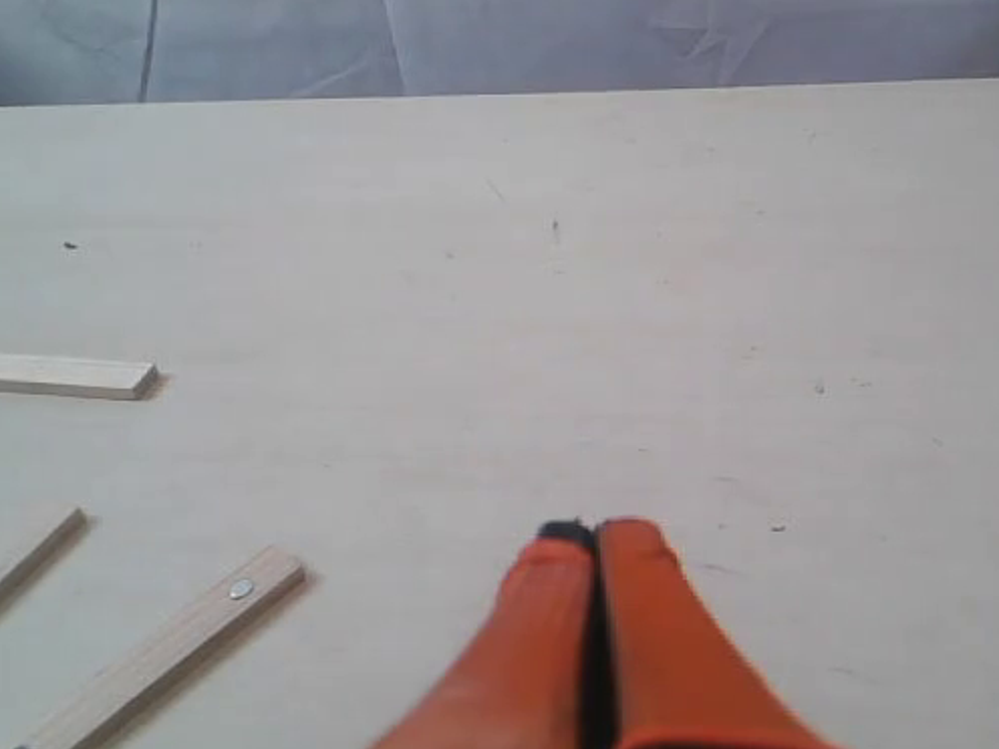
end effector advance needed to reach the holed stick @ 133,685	0.15 metres
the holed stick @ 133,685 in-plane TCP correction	0.14 metres left, then 0.14 metres down
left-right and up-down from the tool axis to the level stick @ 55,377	0.24 metres left, then 0.10 metres down
